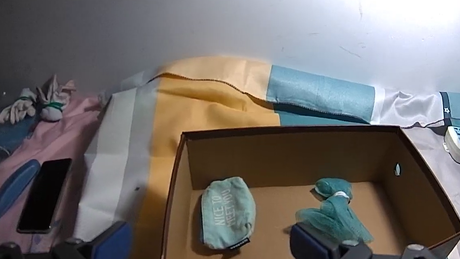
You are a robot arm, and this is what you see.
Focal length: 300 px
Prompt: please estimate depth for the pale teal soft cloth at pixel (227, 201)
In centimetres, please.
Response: 41 cm

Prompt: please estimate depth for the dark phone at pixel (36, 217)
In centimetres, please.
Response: 45 cm

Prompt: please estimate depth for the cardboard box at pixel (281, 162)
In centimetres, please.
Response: 43 cm

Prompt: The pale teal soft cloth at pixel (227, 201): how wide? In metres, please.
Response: 0.07 m

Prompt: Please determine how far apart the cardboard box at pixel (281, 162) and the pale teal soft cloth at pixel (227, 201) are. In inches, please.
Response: 4 in

